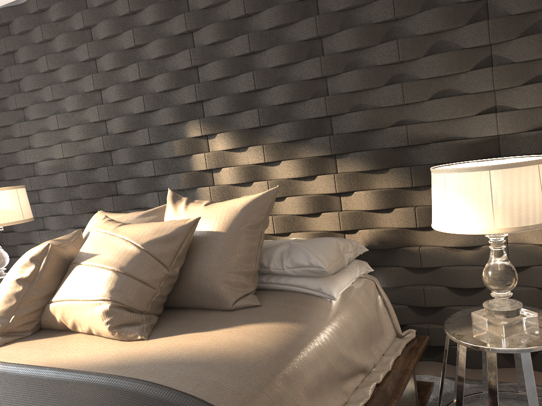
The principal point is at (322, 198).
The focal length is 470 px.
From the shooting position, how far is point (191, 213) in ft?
6.77

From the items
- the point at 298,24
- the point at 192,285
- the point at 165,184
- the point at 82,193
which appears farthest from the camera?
the point at 82,193

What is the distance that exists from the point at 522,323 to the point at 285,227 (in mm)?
1311

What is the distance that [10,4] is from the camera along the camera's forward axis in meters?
3.35

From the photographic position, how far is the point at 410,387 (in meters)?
2.01

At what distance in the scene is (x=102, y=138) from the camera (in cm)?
303

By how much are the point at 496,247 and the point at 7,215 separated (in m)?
2.72

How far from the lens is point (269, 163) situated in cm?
259

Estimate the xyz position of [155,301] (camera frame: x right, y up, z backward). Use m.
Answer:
(-0.65, -0.40, -1.80)

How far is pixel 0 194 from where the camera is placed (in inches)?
108

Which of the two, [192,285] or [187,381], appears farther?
[192,285]

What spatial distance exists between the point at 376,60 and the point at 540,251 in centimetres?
116

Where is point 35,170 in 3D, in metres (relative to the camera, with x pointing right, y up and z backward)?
(-2.10, 0.20, -3.41)

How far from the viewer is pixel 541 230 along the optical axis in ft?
6.67

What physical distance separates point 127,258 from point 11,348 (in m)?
0.55

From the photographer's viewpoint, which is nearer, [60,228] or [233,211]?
[233,211]

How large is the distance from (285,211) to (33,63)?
219 centimetres

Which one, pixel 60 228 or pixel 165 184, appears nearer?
pixel 165 184

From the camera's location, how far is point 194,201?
222 centimetres

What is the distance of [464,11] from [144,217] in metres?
1.78

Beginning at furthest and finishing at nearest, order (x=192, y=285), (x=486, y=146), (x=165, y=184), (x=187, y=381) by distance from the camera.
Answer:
1. (x=165, y=184)
2. (x=486, y=146)
3. (x=192, y=285)
4. (x=187, y=381)

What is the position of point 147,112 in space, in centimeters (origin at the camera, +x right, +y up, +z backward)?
(-109, 54, -291)

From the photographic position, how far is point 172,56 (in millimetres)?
2756
